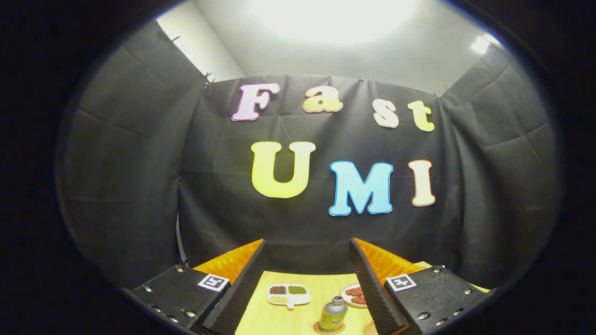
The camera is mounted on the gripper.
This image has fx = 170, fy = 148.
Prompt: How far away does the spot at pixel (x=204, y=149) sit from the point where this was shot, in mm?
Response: roughly 847 millimetres

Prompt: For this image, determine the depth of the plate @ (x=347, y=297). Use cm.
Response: roughly 38.5 centimetres

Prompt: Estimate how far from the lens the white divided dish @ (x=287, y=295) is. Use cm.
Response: roughly 41.6 centimetres

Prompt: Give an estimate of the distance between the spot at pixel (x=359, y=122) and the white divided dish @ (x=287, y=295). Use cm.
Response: roughly 97.8 centimetres

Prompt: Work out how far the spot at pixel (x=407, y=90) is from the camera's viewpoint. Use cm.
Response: roughly 93.8 centimetres

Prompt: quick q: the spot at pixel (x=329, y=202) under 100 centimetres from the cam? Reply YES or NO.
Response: YES

